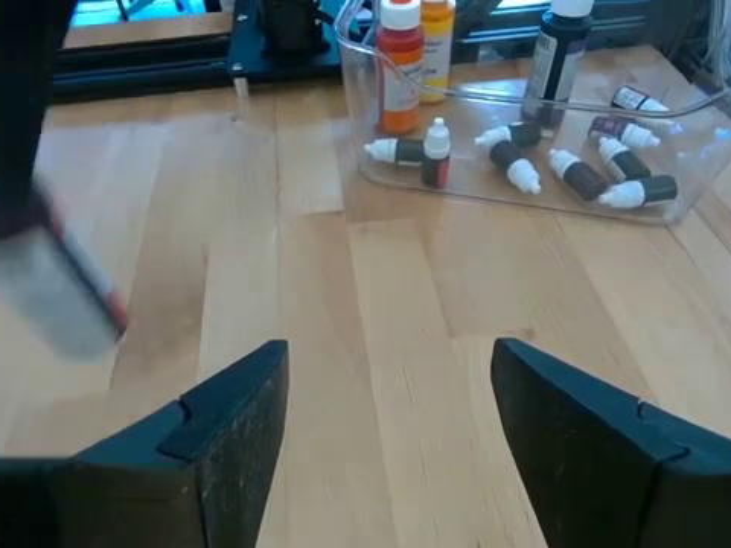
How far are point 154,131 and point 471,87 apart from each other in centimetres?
28.3

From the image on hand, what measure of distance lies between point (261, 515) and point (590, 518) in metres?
0.05

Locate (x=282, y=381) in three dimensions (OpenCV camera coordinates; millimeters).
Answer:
(-14, 18, 84)

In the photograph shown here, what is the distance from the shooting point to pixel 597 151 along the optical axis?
0.995 feet

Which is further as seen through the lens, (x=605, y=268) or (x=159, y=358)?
(x=605, y=268)

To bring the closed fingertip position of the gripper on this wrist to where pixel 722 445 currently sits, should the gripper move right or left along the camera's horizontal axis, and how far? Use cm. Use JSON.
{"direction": "right", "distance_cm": 3.8}

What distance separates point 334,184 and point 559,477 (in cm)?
30.8

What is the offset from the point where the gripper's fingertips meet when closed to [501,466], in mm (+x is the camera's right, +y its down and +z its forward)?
(57, 70, 121)

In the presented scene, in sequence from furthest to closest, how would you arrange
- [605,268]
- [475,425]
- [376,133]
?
[376,133], [605,268], [475,425]

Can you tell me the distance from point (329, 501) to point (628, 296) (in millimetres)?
207

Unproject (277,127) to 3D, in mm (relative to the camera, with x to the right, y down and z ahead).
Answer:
(-75, -125, 420)

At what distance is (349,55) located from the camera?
1.014 ft

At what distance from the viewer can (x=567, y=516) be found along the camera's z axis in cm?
8.0

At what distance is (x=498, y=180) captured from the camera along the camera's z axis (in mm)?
339

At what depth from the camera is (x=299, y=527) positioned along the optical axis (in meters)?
0.21

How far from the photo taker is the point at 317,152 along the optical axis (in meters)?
0.39

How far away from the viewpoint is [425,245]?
12.79 inches

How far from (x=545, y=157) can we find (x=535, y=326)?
0.362ft

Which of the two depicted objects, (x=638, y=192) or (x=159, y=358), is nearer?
(x=159, y=358)

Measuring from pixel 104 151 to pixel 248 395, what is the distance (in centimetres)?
40.1

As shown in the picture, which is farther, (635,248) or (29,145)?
(635,248)

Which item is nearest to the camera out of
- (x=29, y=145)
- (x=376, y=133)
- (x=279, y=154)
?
(x=29, y=145)

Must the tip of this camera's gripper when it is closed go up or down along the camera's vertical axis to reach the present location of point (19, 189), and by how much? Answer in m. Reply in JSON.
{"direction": "up", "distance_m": 0.047}

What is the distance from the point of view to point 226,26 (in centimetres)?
52.0

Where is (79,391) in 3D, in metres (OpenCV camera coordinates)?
(-0.154, 0.064, 0.259)

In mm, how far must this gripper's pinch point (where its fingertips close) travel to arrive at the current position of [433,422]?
149

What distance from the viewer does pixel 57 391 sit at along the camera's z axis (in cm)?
26.0
